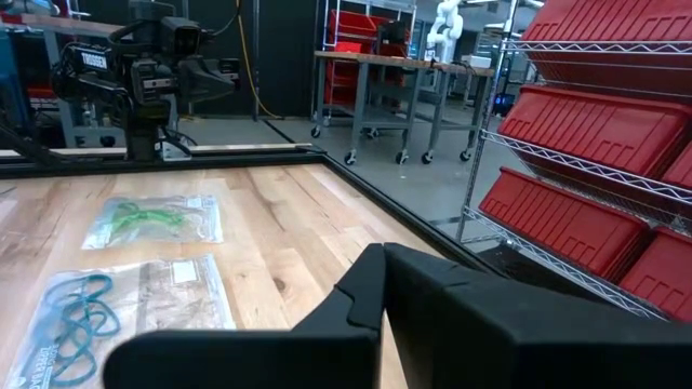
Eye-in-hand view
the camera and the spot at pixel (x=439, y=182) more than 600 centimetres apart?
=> No.
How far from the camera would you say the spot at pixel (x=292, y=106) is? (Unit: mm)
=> 4818
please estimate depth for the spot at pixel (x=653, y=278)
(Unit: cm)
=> 96
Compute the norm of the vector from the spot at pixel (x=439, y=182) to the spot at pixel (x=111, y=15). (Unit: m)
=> 3.27
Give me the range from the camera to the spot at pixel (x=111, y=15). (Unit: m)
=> 3.10
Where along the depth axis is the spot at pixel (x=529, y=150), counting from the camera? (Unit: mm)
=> 1224
